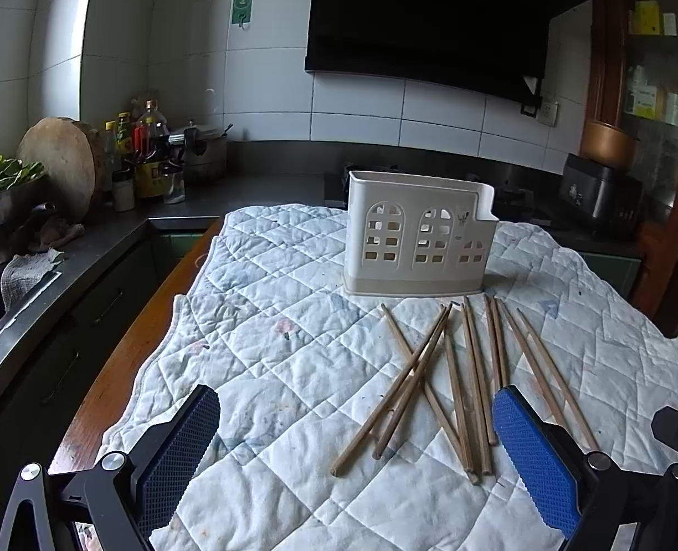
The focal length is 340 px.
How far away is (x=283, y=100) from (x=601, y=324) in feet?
3.829

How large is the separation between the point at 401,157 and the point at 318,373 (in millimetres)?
1075

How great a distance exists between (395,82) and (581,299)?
3.278 feet

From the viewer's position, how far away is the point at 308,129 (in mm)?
1169

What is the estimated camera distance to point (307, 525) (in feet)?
0.570

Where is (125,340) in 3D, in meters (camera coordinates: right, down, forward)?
(-0.248, 0.071, 0.334)

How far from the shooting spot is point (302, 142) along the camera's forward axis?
1.166m

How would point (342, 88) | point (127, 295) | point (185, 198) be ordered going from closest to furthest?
point (127, 295), point (185, 198), point (342, 88)

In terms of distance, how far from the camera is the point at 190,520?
0.542 ft

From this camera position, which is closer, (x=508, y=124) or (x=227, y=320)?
(x=227, y=320)

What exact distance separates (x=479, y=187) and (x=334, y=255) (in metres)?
0.242

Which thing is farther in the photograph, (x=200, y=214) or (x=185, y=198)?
(x=185, y=198)

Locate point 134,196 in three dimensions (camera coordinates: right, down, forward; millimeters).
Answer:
(-574, -226, 818)

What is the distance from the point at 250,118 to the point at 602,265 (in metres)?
1.315

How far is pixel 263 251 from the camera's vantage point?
53.7 cm

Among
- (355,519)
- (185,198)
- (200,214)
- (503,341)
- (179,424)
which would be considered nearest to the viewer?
(179,424)

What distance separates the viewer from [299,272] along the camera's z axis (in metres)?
0.474

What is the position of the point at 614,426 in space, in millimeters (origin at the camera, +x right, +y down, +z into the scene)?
(266, 144, 226)

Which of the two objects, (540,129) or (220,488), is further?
(540,129)

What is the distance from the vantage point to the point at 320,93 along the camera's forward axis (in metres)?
1.108

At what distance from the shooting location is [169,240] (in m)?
0.775

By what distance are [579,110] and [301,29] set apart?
47.44 inches

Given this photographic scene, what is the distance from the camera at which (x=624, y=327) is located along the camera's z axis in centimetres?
37.7
